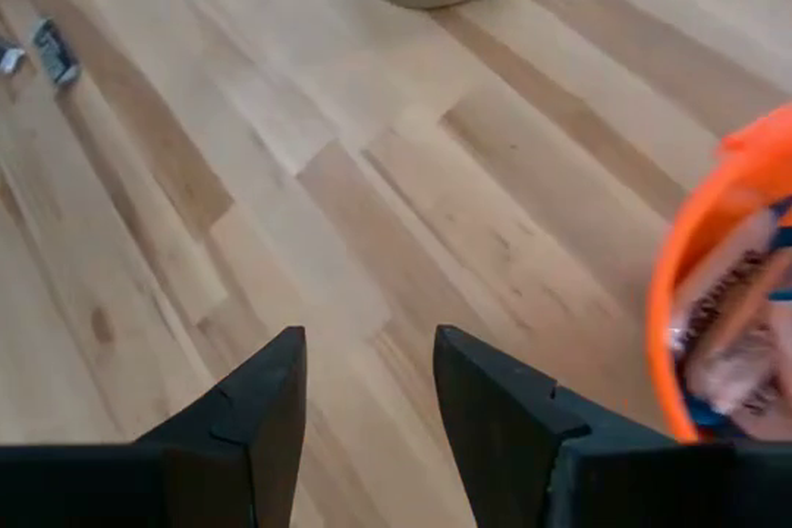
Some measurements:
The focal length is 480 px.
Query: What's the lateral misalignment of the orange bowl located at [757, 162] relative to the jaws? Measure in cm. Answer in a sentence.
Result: In the left-right direction, the orange bowl located at [757, 162] is displaced from the claw by 11.1 cm right.
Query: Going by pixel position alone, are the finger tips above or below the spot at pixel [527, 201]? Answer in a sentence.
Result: In the image, the finger tips are below the spot at pixel [527, 201].
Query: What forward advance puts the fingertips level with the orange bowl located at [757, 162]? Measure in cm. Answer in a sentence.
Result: Along where the gripper points, the separation between its tips and the orange bowl located at [757, 162] is 4.2 cm.
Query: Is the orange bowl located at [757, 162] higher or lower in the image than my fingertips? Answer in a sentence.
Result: The orange bowl located at [757, 162] is higher in the image.
